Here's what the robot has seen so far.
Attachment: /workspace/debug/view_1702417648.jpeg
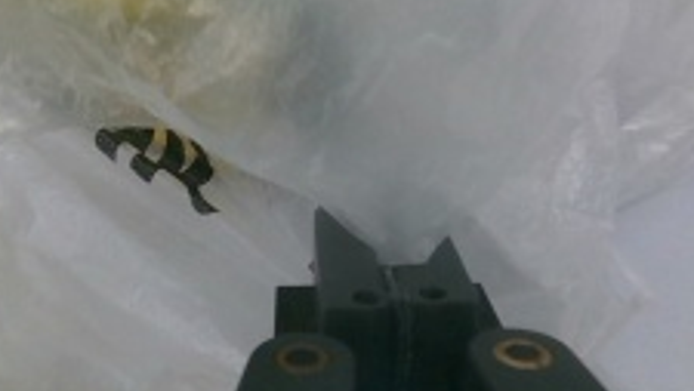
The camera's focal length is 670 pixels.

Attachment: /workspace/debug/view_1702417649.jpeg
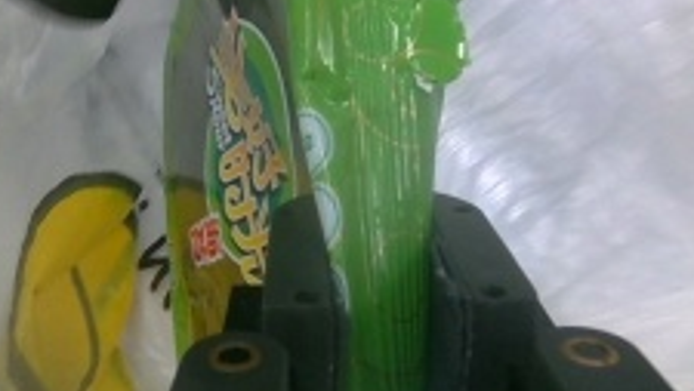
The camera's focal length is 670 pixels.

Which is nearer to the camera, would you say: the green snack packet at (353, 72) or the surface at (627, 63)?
the green snack packet at (353, 72)

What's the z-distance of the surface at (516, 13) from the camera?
approximately 22.3 cm

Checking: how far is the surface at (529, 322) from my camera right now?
approximately 7.7 cm

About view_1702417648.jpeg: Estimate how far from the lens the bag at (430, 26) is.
approximately 13.8 cm

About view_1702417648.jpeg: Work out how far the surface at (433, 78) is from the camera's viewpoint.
approximately 13.6 cm

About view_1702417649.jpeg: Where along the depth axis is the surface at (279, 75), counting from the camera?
approximately 9.8 cm

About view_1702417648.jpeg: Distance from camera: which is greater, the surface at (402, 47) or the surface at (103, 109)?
the surface at (103, 109)

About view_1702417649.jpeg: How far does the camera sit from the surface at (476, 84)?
approximately 21.7 cm

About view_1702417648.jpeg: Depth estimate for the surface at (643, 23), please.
approximately 13.8 cm

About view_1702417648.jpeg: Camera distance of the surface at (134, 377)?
approximately 15.5 cm

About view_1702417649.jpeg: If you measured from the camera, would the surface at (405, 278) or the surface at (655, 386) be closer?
the surface at (655, 386)

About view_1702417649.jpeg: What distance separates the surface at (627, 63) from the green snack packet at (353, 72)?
approximately 15.4 cm

